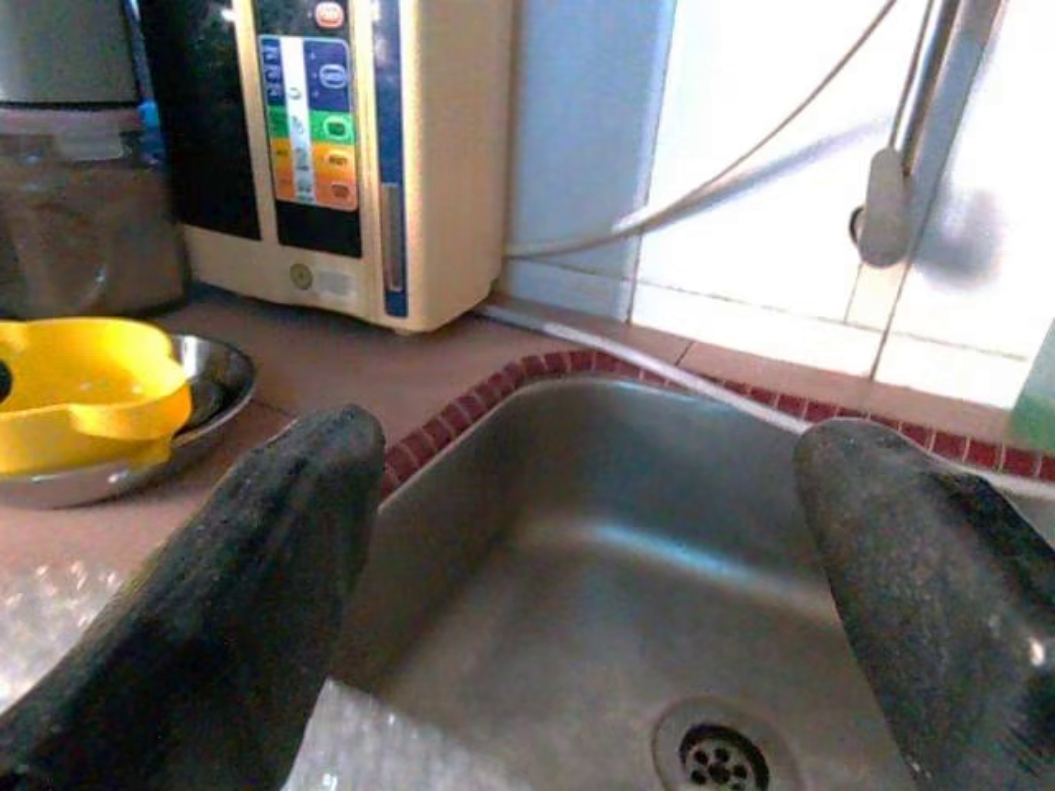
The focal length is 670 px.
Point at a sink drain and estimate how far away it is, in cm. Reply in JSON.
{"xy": [709, 745], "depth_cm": 38.6}
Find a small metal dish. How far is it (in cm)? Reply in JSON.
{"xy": [221, 371], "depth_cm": 36.6}
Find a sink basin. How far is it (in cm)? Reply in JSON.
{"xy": [590, 597], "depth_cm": 47.5}
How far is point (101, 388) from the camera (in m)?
0.34
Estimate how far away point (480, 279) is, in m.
0.49
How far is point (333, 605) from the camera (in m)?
0.08
